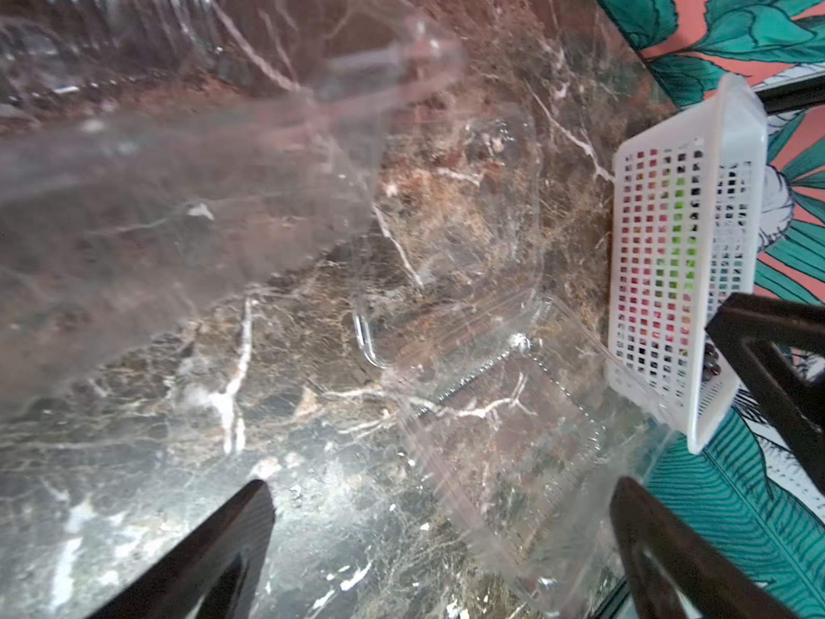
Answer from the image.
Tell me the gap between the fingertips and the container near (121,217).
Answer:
15.1 centimeters
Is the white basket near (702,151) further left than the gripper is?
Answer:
no
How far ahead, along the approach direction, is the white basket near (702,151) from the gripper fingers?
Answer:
26.5 centimeters
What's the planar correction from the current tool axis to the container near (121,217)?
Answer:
12.2 centimeters to the left and 5.4 centimeters up
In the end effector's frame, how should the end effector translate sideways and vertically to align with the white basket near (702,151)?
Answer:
23.4 centimeters to the right and 6.0 centimeters up
